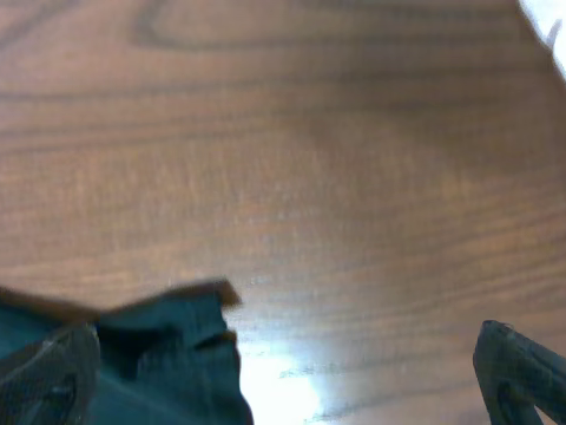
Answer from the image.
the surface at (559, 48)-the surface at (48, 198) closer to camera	the surface at (559, 48)
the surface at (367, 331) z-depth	197 millimetres
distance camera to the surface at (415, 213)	192 millimetres
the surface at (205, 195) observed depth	213 millimetres
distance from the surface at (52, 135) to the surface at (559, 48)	271 millimetres
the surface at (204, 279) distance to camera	214 millimetres
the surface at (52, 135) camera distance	230 millimetres
